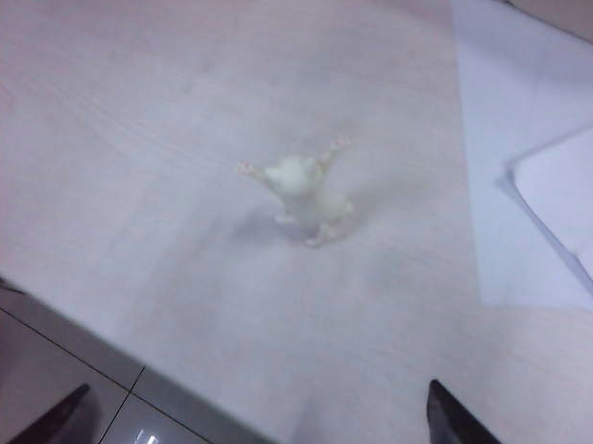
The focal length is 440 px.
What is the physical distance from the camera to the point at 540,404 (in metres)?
0.158

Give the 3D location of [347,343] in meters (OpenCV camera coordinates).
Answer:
(0.021, 0.050, 0.180)

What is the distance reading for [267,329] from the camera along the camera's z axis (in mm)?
190

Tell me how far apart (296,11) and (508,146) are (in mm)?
153

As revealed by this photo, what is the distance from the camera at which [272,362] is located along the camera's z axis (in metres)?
0.183

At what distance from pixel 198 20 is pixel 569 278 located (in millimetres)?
258

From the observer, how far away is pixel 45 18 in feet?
1.050

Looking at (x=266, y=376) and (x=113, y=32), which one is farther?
(x=113, y=32)

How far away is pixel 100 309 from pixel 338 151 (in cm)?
13.8

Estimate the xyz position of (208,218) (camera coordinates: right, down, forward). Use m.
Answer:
(-0.044, -0.002, 0.220)

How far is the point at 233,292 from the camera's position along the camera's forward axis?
0.657 feet

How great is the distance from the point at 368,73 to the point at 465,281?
126 millimetres

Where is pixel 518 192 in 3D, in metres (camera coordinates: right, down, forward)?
(0.099, -0.013, 0.193)

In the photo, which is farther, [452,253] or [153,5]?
[153,5]

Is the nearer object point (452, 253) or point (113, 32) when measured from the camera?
point (452, 253)

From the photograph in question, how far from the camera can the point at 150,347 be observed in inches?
7.75

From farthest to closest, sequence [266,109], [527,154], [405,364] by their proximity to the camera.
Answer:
[266,109] → [527,154] → [405,364]

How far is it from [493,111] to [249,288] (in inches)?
5.77

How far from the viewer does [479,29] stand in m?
0.238

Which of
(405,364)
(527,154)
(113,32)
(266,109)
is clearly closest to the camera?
(405,364)

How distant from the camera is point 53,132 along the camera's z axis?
0.268m

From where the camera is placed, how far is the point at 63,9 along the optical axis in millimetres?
320

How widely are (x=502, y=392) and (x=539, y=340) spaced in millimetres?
25
